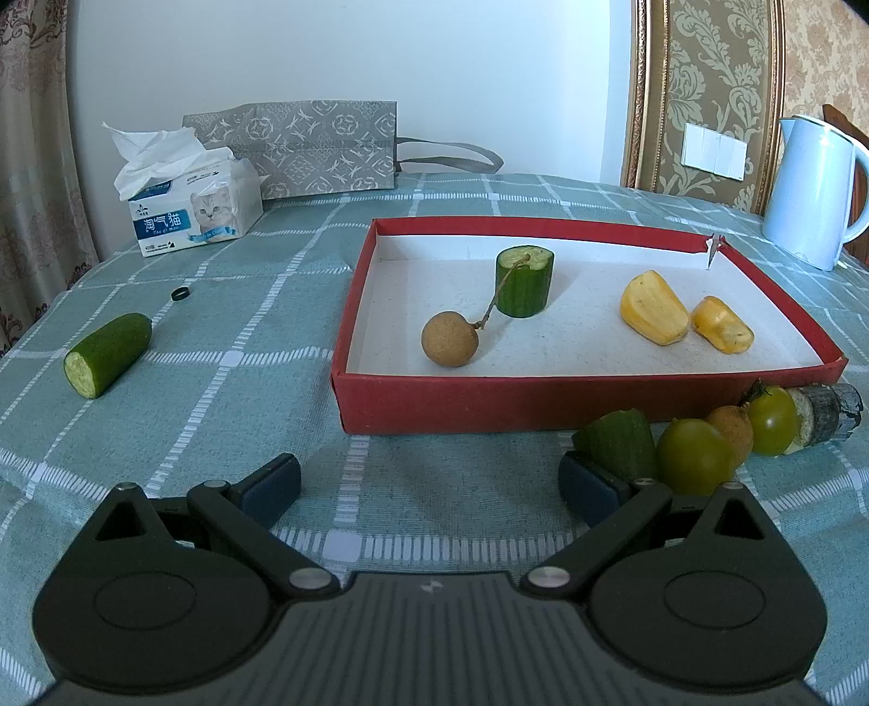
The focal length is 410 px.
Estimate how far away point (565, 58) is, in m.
0.599
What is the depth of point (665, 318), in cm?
22.3
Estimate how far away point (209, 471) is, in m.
0.155
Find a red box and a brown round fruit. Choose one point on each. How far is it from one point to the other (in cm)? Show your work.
Red box: at (372, 403), depth ≈ 16.0 cm
Brown round fruit: at (451, 341), depth ≈ 19.8 cm
Gap across the image ≈ 4.2 cm
Depth gap = 19.8 − 16.0 = 3.8 cm
Straight-line distance = √(gap across the image² + depth gap²) = √(4.2² + 3.8²) = 5.7 cm
